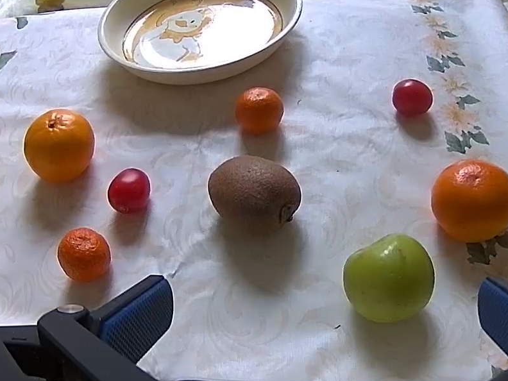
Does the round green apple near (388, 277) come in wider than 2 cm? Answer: yep
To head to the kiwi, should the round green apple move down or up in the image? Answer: up
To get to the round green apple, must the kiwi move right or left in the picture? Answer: right
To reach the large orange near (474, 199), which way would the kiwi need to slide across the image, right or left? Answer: right
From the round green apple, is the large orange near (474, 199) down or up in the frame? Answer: up
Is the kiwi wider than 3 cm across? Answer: yep
